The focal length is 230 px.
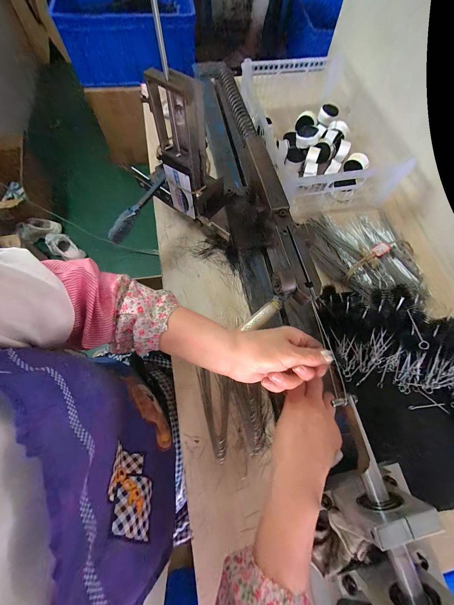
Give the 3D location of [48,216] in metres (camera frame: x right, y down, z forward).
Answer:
(-0.947, -0.457, 1.238)

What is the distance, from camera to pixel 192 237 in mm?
508

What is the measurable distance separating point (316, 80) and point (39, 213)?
4.465 feet

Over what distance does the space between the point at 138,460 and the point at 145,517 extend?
0.04m

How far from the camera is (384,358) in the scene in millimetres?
387

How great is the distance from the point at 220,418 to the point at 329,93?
83.0cm

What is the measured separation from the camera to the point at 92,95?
118.1cm

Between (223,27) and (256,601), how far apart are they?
283.8 centimetres

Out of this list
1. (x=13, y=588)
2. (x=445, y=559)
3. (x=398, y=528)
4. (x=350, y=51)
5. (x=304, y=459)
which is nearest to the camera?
(x=13, y=588)

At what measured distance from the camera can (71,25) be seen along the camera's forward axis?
1.04 m

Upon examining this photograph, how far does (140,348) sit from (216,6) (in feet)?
7.90

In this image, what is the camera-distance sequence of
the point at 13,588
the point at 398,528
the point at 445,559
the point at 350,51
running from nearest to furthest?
the point at 13,588 < the point at 398,528 < the point at 445,559 < the point at 350,51

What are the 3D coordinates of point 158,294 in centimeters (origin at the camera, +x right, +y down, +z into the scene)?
(-8.5, -1.0, 29.0)

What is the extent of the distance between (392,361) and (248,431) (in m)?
0.26

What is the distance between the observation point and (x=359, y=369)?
40.1 centimetres

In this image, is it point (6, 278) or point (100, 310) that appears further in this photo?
point (100, 310)

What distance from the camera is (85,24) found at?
39.14 inches

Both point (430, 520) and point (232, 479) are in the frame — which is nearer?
point (430, 520)

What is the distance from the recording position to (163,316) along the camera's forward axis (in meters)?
0.28

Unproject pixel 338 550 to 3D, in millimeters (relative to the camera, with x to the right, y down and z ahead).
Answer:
(120, 267, 250)

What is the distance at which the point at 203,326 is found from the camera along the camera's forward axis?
0.901 feet

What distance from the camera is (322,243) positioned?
0.48 meters
